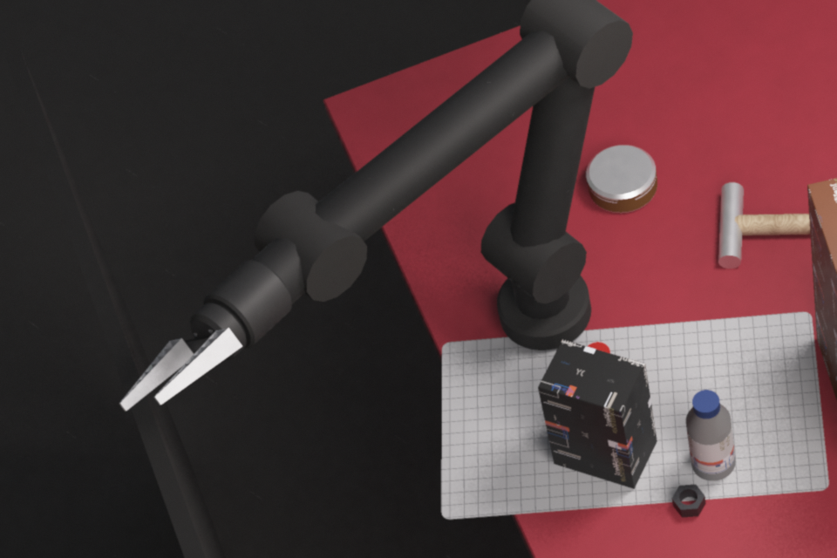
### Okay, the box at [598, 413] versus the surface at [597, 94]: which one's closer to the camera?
the box at [598, 413]

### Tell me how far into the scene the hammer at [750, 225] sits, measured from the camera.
315cm

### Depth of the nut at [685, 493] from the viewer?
296cm

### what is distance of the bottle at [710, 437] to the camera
290cm

